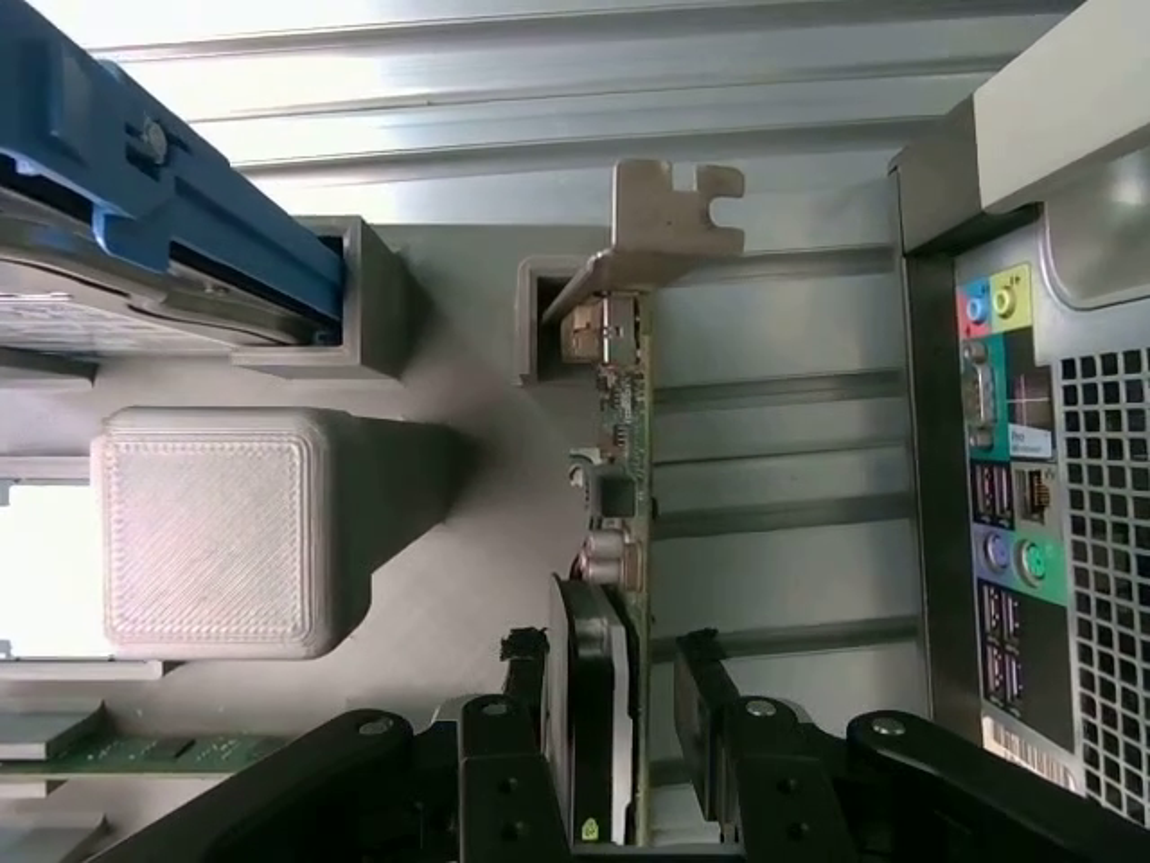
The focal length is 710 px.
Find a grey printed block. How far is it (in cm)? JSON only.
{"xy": [218, 531], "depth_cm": 7.7}
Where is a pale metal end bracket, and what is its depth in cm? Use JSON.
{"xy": [671, 223], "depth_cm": 9.8}
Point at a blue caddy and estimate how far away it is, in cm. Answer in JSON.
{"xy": [160, 198], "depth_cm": 9.6}
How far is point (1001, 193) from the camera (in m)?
0.162
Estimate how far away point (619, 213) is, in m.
0.097
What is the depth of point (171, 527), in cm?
7.7
